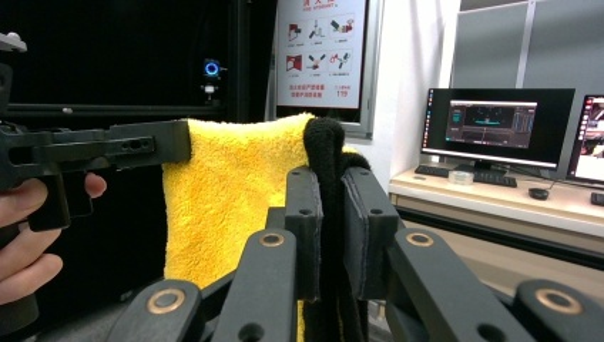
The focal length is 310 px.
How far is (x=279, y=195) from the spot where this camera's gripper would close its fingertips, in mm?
40

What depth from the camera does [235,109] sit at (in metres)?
1.533

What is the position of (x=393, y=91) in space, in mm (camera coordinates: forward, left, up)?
(1363, -408, 347)

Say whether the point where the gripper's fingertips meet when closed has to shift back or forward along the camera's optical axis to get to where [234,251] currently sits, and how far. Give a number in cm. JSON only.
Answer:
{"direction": "forward", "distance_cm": 5.9}

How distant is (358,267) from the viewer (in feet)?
0.265

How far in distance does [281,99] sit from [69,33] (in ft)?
3.145

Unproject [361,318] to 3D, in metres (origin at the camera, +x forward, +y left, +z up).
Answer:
(0.091, -0.018, -0.044)

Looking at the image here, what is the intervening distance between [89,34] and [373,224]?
1.380 meters

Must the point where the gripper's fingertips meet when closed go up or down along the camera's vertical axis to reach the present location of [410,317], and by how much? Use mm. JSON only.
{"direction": "down", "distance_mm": 25}

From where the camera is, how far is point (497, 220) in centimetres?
118.6

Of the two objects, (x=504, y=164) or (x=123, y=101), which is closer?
(x=123, y=101)

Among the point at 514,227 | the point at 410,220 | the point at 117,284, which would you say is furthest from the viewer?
the point at 117,284

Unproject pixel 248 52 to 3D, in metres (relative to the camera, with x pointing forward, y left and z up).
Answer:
(1.517, 0.260, 0.582)

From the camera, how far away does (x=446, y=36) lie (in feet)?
5.811

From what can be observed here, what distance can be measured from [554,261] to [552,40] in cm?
109.5

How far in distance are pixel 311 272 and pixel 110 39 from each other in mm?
1398

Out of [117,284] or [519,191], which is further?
[117,284]

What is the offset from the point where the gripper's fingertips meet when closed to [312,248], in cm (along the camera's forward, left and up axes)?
(-3.6, 0.6, -1.3)

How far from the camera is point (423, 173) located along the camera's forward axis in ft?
5.071

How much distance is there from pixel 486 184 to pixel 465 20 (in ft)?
3.190

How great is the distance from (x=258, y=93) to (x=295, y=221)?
158.1 cm

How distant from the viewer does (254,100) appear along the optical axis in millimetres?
1608

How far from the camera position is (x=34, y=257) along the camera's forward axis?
17.8 centimetres

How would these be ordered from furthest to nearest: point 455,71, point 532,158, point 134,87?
point 455,71, point 532,158, point 134,87

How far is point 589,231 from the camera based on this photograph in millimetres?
1019

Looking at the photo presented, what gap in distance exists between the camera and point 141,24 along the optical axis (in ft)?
4.041

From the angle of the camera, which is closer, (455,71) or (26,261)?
(26,261)
